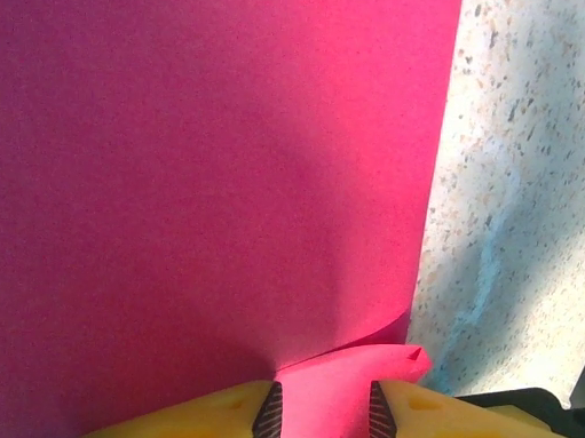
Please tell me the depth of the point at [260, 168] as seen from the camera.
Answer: It's 7.1 centimeters away.
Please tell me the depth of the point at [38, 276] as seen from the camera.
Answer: It's 5.6 centimeters away.
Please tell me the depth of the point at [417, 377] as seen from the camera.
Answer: It's 12.7 centimeters away.
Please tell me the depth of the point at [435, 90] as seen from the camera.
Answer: It's 9.2 centimeters away.
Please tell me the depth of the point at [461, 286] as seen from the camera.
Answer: It's 13.4 centimeters away.
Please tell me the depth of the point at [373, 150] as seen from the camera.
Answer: It's 8.6 centimeters away.
